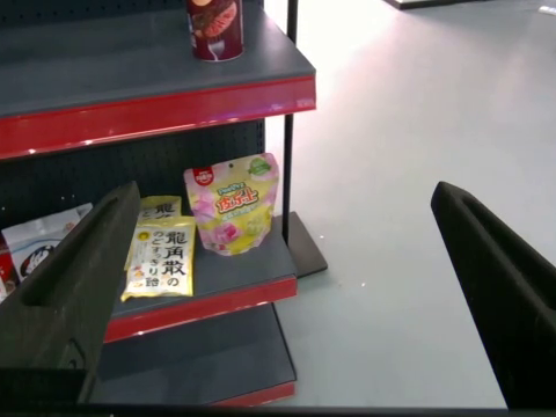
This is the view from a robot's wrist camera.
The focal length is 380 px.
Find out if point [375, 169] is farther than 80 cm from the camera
Yes

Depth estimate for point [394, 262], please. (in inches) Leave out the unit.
61.0

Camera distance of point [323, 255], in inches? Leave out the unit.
61.3

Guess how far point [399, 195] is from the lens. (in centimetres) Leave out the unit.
185.0

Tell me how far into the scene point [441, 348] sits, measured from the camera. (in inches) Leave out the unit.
51.3

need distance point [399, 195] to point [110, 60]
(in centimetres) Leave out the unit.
158.8

